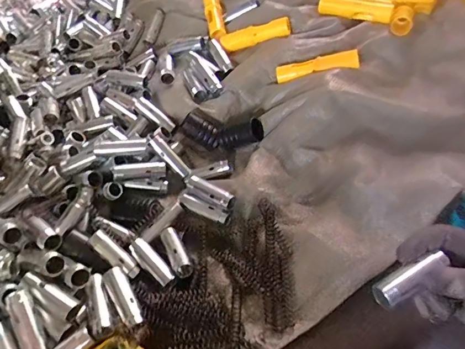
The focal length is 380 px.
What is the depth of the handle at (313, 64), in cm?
57.1
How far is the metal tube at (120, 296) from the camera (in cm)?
41.6
